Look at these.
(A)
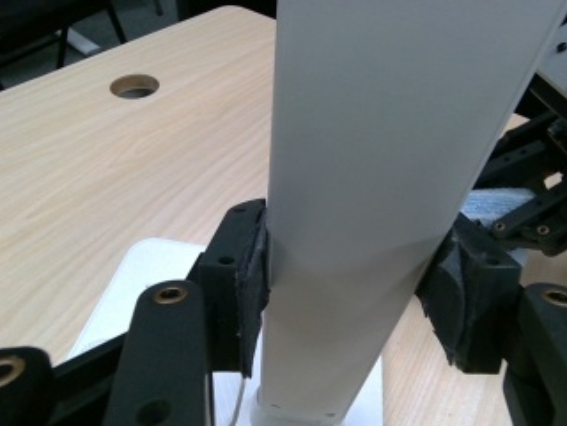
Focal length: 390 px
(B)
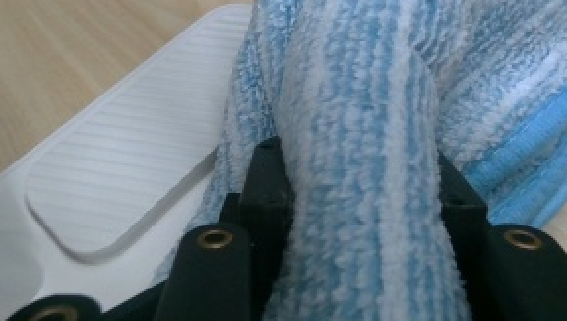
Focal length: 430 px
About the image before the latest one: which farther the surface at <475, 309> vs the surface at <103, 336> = surface at <103, 336>
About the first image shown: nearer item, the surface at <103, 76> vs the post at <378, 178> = post at <378, 178>
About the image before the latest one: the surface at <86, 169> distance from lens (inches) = 13.1
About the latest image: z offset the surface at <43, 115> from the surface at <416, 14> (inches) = 3.2
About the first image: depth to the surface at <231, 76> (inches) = 17.5
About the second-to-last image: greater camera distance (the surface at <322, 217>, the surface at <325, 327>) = surface at <325, 327>
